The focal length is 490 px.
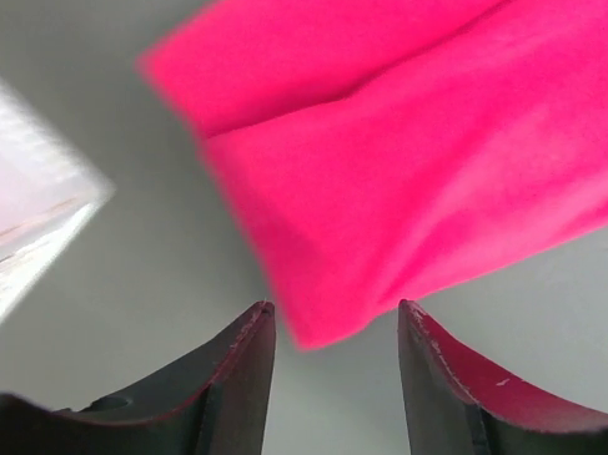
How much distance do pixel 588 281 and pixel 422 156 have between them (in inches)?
3.88

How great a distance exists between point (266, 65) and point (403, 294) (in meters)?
0.118

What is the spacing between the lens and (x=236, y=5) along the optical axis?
0.659 feet

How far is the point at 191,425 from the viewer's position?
0.224 ft

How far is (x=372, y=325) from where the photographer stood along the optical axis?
24.4 cm

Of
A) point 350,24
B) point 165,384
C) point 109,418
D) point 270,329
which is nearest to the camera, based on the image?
point 109,418

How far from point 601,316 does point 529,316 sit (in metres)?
0.033

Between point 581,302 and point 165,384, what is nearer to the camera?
point 165,384

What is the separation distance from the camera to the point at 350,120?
0.206m

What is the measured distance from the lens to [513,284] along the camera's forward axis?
0.223 meters

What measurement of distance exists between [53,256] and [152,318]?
6.0 centimetres

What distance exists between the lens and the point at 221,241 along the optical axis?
0.797ft

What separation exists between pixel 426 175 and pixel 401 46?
0.052 meters

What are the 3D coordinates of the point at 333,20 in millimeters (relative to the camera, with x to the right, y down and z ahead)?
(12, -82, 197)

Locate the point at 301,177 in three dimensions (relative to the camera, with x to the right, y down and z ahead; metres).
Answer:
(-0.001, -0.022, 0.218)

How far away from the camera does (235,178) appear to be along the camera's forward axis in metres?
0.223

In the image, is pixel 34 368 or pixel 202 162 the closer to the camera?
pixel 202 162

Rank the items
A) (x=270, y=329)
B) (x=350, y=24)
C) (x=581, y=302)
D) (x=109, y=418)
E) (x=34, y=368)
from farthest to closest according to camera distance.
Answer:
1. (x=34, y=368)
2. (x=581, y=302)
3. (x=350, y=24)
4. (x=270, y=329)
5. (x=109, y=418)

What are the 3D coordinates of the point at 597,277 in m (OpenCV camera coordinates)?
(0.135, 0.023, 0.214)

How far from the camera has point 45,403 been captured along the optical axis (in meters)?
0.303

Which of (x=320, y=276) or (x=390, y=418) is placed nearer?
(x=320, y=276)

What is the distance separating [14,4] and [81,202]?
90 mm

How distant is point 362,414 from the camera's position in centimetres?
26.4
